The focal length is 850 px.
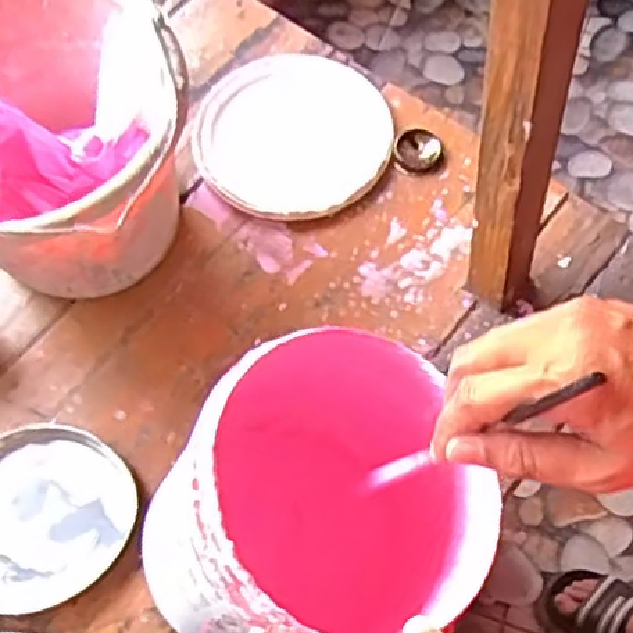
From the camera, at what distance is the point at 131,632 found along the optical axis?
2.078 feet

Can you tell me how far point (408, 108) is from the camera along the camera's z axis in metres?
0.855

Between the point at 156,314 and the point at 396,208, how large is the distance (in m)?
0.235

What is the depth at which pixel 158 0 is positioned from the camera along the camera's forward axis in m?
0.973

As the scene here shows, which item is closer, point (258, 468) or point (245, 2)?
point (258, 468)

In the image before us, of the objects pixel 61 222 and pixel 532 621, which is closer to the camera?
pixel 61 222

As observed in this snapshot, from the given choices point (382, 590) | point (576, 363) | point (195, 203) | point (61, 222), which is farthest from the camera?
point (195, 203)

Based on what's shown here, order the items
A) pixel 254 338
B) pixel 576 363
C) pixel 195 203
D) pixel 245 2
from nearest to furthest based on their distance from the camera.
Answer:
pixel 576 363
pixel 254 338
pixel 195 203
pixel 245 2

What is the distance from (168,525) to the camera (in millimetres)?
594

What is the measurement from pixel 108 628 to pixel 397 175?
467 mm

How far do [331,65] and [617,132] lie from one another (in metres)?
1.078

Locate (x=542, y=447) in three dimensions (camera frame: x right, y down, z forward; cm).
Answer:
(9.4, 5.5, 34.3)

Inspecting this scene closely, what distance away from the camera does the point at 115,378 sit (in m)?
0.745

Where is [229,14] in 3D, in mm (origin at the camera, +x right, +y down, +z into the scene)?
(-83, -305, 950)

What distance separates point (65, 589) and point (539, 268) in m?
0.468

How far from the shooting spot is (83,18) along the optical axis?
77.9cm

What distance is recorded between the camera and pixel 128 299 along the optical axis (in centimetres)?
78.9

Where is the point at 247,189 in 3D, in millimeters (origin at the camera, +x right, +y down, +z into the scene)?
(-59, -112, 820)

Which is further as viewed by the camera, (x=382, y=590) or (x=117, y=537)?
(x=117, y=537)

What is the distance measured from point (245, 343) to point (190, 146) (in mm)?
217

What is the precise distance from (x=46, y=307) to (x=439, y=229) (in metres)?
0.354

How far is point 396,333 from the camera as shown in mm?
733

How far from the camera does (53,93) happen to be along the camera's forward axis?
32.64 inches
